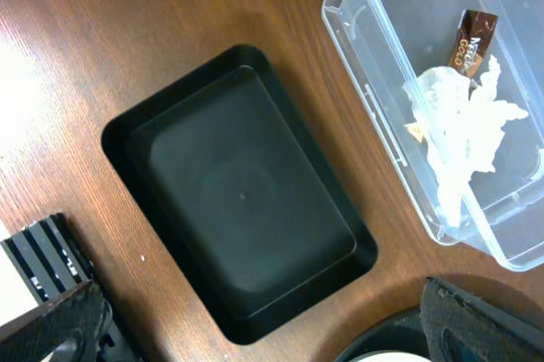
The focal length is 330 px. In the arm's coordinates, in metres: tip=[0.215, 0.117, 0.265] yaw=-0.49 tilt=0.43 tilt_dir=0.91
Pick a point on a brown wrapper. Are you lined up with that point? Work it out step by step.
Brown wrapper: at (478, 24)
Going straight down, the gripper lands at: (245, 203)
Error right in the image: about 0.253 m
Error up in the image: about 0.199 m
Image right, in the arm's axes = (cos(yaw), sin(yaw)) = (cos(-0.49), sin(-0.49)) = (0.882, -0.471)
Image up, in the arm's axes = (-sin(yaw), cos(yaw)) = (0.471, 0.882)
Move = error right * image right + error up * image up = 0.253 * (0.882, -0.471) + 0.199 * (0.471, 0.882) = (0.317, 0.056) m
New position = tip + move = (0.215, 0.117) + (0.317, 0.056) = (0.532, 0.173) m
Length of the move = sqrt(0.317^2 + 0.056^2) = 0.322 m
Lined up (within 0.02 m)? 0.322 >= 0.02, so no
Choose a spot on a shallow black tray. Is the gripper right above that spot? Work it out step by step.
Shallow black tray: at (211, 149)
Going straight down, the gripper lands at: (245, 203)
Error right in the image: about -0.038 m
Error up in the image: about 0.060 m
Image right, in the arm's axes = (cos(yaw), sin(yaw)) = (cos(-0.49), sin(-0.49)) = (0.882, -0.471)
Image up, in the arm's axes = (-sin(yaw), cos(yaw)) = (0.471, 0.882)
Move = error right * image right + error up * image up = -0.038 * (0.882, -0.471) + 0.060 * (0.471, 0.882) = (-0.005, 0.071) m
New position = tip + move = (0.215, 0.117) + (-0.005, 0.071) = (0.210, 0.188) m
Length of the move = sqrt((-0.005)^2 + 0.071^2) = 0.071 m
Lined up (within 0.02 m)? 0.071 >= 0.02, so no
